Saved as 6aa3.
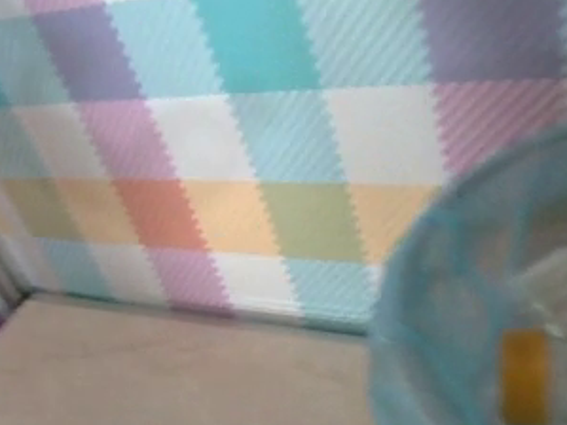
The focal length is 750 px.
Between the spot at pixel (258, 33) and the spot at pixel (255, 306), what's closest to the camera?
the spot at pixel (258, 33)
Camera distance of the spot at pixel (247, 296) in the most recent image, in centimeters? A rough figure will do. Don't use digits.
seventy-nine centimetres
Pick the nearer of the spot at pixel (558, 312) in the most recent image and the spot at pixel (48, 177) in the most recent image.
the spot at pixel (558, 312) in the most recent image
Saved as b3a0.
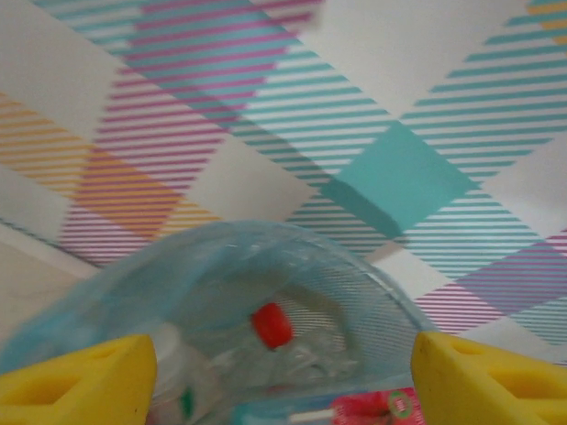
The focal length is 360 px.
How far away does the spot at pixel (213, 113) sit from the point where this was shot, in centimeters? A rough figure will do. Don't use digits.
twenty-seven centimetres
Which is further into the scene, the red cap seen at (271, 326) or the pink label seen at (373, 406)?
the red cap
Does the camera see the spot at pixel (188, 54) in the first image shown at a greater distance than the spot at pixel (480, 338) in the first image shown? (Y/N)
Y
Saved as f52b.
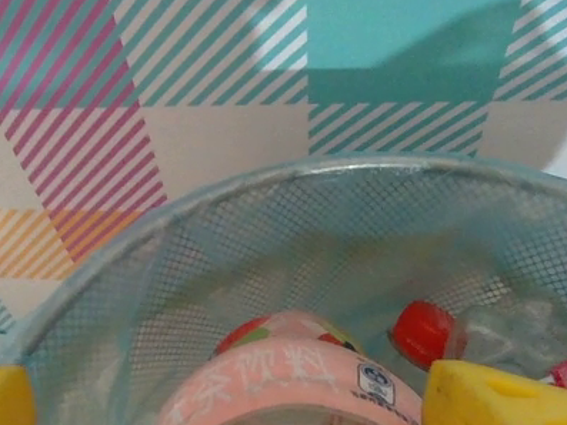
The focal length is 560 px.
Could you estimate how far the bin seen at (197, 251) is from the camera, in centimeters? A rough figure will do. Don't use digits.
twenty-three centimetres
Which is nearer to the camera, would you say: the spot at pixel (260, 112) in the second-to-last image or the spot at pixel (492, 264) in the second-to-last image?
the spot at pixel (260, 112) in the second-to-last image
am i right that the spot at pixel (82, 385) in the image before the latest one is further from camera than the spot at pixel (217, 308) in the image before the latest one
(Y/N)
N
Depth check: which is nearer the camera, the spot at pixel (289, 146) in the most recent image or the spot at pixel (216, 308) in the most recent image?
the spot at pixel (216, 308) in the most recent image
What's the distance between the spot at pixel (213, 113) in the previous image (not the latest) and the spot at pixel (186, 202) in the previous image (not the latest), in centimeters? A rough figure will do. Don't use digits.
ten centimetres
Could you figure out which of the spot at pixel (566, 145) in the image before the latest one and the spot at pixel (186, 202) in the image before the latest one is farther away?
the spot at pixel (186, 202) in the image before the latest one
